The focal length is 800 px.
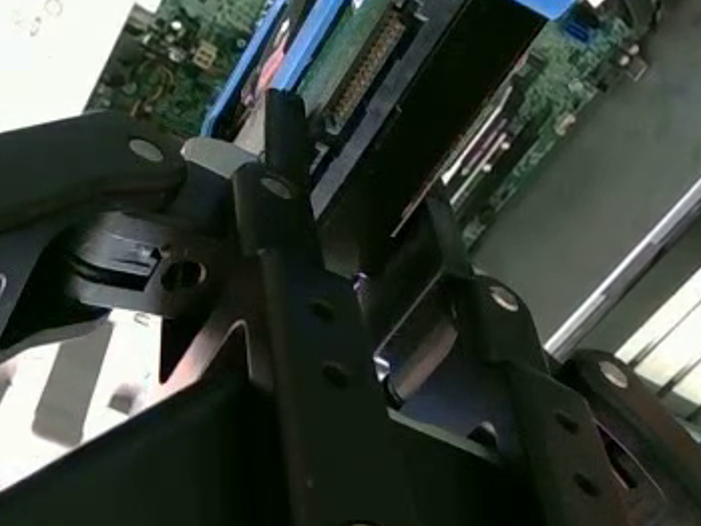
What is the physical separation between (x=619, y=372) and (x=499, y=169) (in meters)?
0.377

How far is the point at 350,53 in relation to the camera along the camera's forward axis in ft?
0.460

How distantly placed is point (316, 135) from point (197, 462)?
76mm

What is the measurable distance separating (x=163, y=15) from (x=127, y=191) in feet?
1.179

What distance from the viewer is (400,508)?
0.238ft

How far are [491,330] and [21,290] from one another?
0.212 feet

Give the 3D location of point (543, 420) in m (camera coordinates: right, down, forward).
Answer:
(0.022, 0.018, 0.095)

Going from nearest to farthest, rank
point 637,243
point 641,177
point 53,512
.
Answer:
1. point 53,512
2. point 637,243
3. point 641,177

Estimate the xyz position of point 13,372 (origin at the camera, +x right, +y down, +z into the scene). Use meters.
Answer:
(-0.250, 0.081, 0.575)

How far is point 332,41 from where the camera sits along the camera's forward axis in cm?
14.8

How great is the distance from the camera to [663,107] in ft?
1.360

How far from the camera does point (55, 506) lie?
0.064 m

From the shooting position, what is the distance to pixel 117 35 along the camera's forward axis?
0.292 metres

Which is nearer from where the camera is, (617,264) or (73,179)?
(73,179)

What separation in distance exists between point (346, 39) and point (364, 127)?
2.0 cm

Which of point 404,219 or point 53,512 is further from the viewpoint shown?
point 404,219

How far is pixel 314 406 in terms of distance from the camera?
7.8 centimetres

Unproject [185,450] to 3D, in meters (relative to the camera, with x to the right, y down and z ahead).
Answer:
(-0.016, 0.018, 0.075)

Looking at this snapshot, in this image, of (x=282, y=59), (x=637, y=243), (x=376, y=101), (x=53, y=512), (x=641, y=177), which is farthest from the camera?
(x=641, y=177)

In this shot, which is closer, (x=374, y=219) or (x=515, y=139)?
(x=374, y=219)

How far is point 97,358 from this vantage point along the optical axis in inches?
19.73

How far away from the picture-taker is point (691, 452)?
0.367ft

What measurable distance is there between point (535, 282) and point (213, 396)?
1.227 feet
